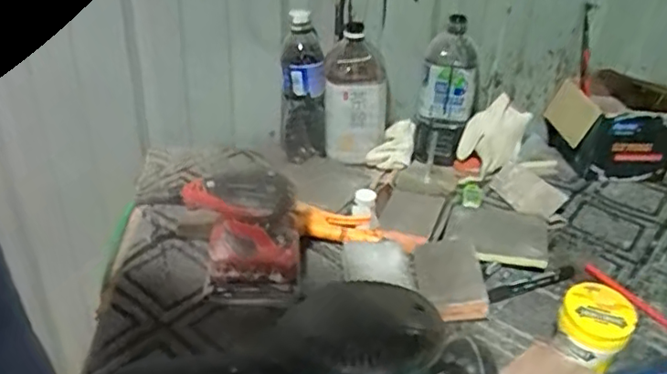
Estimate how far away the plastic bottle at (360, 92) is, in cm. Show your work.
Edge pixels: (355, 21), (355, 164)
Real size ≈ 21.1 cm
Apparent size = 164 − 21 = 143 px
Focal length ≈ 600 px
Depth = focal length × real size ÷ apparent size = 600 × 21.1 ÷ 143 = 88.5 cm
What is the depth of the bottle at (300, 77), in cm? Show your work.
Edge pixels: (302, 8), (302, 162)
Real size ≈ 22.3 cm
Apparent size = 162 − 8 = 154 px
Depth = focal length × real size ÷ apparent size = 600 × 22.3 ÷ 154 = 86.9 cm
